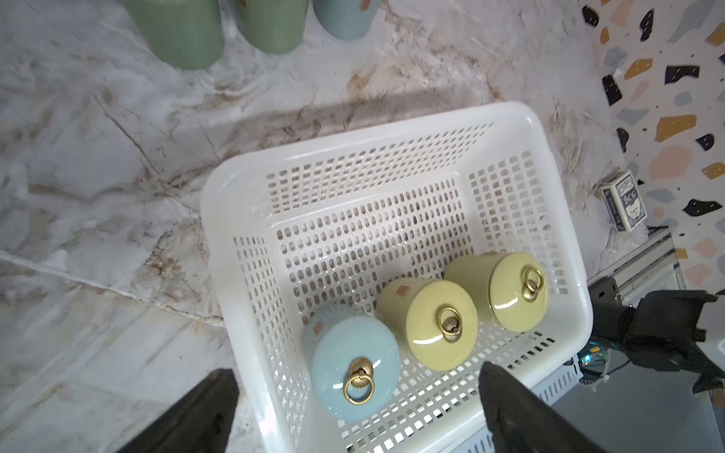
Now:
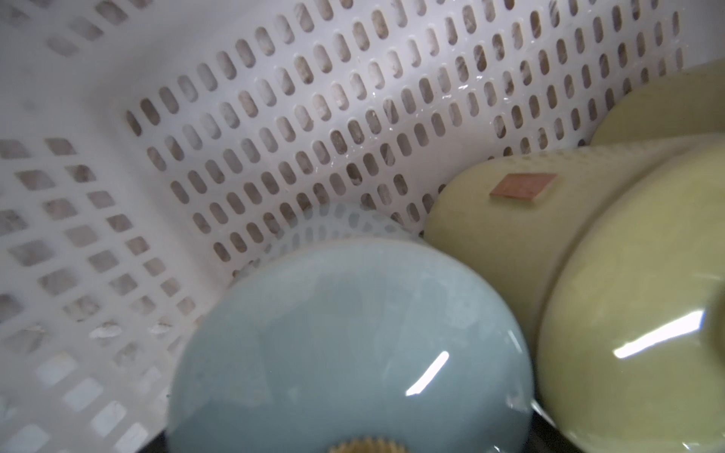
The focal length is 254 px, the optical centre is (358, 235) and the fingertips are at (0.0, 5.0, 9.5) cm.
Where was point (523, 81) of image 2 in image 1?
[420, 246]
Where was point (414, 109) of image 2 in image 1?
[382, 248]
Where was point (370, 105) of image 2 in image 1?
[366, 244]
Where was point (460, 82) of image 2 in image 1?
[398, 242]
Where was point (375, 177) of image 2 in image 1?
[365, 271]
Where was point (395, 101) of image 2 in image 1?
[375, 244]
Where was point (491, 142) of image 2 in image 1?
[409, 266]
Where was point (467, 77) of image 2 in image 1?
[401, 241]
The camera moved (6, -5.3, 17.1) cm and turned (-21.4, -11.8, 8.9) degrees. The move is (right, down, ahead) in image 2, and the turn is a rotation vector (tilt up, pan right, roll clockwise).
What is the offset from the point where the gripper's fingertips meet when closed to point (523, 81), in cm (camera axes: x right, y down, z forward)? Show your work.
Same point in image 1: (420, 246)
Lens distortion: small, but non-square pixels can throw off triangulation
Depth by eye ~ 12.4 cm
Right of the camera ~ 8.1 cm
Down from the camera ~ -7.0 cm
From the fingertips = (right, down, depth) - fingertips = (8.1, -7.0, 12.4) - (0.0, 5.0, 9.5) = (8.1, -12.0, 2.9) cm
If I closed now, would that point be between the fingertips? no
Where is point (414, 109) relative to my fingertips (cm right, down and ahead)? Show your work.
Same point in image 1: (382, 248)
Lens distortion: small, but non-square pixels can throw off triangulation
Depth by eye ~ 12.0 cm
Right of the camera ~ 2.6 cm
Down from the camera ~ -5.6 cm
From the fingertips = (right, down, depth) - fingertips = (2.6, -5.6, 12.0) - (0.0, 5.0, 9.5) = (2.6, -10.6, 2.5) cm
If I closed now, would that point be between the fingertips? no
